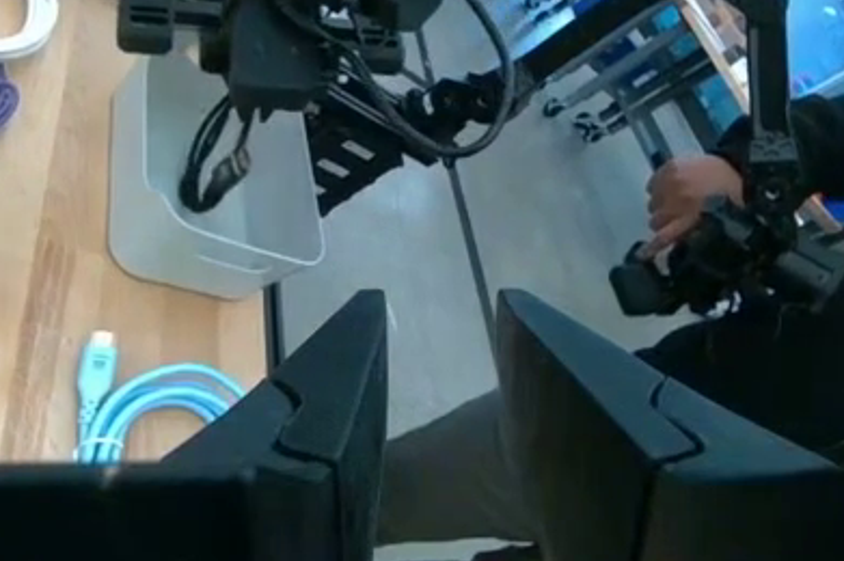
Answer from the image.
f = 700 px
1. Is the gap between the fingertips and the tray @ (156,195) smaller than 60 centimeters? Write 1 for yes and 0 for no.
1
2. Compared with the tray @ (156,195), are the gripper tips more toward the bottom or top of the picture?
bottom
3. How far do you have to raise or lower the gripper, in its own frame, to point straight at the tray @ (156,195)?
10.0 centimeters down
